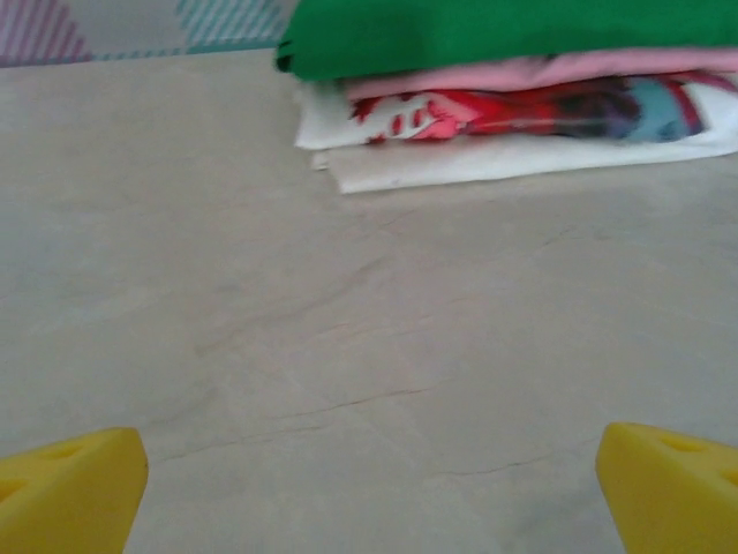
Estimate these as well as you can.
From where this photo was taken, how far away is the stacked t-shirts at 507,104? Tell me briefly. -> It's roughly 24.0 cm from the lens.
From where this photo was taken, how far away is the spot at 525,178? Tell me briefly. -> It's roughly 25.5 cm from the lens.
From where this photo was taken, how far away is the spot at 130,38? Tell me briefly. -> It's roughly 39.5 cm from the lens.
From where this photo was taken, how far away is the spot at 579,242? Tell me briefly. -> It's roughly 22.3 cm from the lens.
